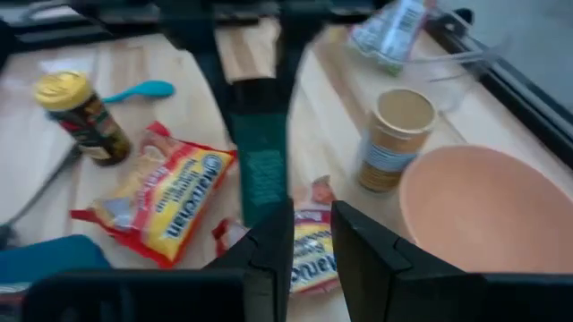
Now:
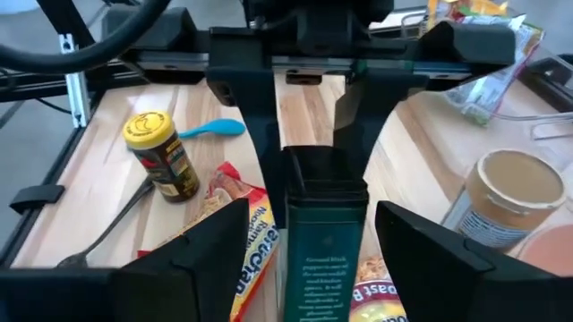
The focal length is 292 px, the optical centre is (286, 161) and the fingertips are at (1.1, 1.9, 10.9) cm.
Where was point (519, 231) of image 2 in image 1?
[405, 154]
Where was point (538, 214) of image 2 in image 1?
[417, 138]
